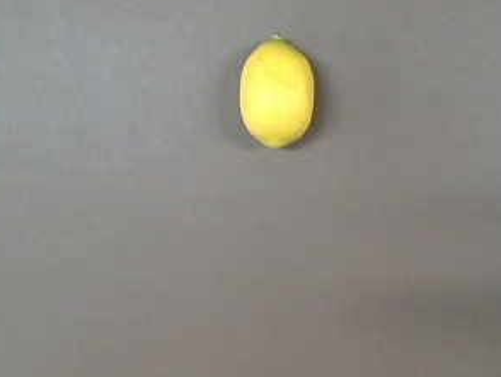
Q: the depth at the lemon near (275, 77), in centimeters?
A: 53.2 cm
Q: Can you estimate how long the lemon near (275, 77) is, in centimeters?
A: 9.4 cm
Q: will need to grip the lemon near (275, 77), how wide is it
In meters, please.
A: 0.058 m
